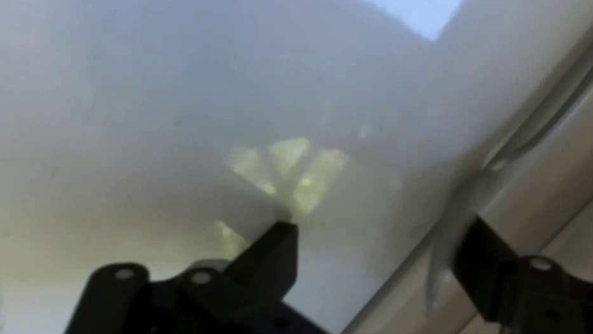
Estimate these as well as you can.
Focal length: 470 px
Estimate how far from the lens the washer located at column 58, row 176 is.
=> 12.2 cm
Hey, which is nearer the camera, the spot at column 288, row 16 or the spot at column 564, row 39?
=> The spot at column 288, row 16
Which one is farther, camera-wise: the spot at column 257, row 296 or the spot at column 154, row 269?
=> The spot at column 154, row 269
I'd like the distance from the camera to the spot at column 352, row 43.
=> 12.3 cm
